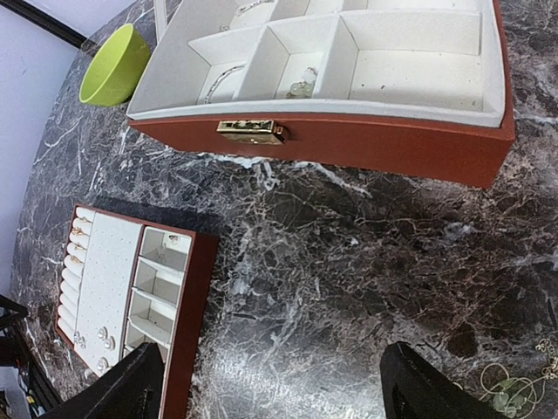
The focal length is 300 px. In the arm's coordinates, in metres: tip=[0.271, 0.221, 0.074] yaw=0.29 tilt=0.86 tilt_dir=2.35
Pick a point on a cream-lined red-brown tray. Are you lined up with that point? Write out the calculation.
Cream-lined red-brown tray: pixel (136, 275)
Going straight down, the gripper lands at: (332, 336)
Offset right in the picture: about -0.144 m
Offset up in the picture: about 0.037 m
Picture right, in the arm's axes = (cos(yaw), sin(yaw)) = (cos(0.29), sin(0.29)) = (0.958, 0.286)
Picture up, in the arm's axes = (-sin(yaw), cos(yaw)) = (-0.286, 0.958)
Move = offset right * picture right + offset up * picture up = -0.144 * (0.958, 0.286) + 0.037 * (-0.286, 0.958) = (-0.149, -0.006) m
Goal = tip + move = (0.271, 0.221) + (-0.149, -0.006) = (0.122, 0.215) m
Distance to move = sqrt((-0.149)^2 + (-0.006)^2) = 0.149 m
Lined up (within 0.02 m)? 0.149 >= 0.02, so no
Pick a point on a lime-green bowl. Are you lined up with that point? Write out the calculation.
Lime-green bowl: pixel (117, 67)
Going straight down, the gripper lands at: (332, 336)
Offset right in the picture: about -0.195 m
Offset up in the picture: about 0.246 m
Picture right, in the arm's axes = (cos(yaw), sin(yaw)) = (cos(0.29), sin(0.29)) = (0.958, 0.286)
Picture up, in the arm's axes = (-sin(yaw), cos(yaw)) = (-0.286, 0.958)
Move = offset right * picture right + offset up * picture up = -0.195 * (0.958, 0.286) + 0.246 * (-0.286, 0.958) = (-0.257, 0.180) m
Goal = tip + move = (0.271, 0.221) + (-0.257, 0.180) = (0.014, 0.401) m
Distance to move = sqrt((-0.257)^2 + 0.180^2) = 0.314 m
Lined up (within 0.02 m)? 0.314 >= 0.02, so no
